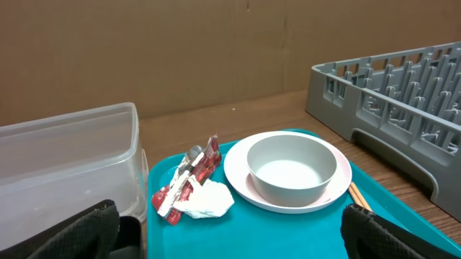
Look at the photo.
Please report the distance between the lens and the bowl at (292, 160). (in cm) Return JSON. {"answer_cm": 37.6}
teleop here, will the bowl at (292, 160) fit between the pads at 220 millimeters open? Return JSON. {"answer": true}
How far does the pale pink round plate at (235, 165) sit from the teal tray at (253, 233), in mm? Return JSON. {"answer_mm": 115}
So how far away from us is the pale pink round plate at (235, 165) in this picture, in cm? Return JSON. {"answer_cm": 37.0}
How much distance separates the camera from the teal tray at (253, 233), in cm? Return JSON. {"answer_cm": 27.9}
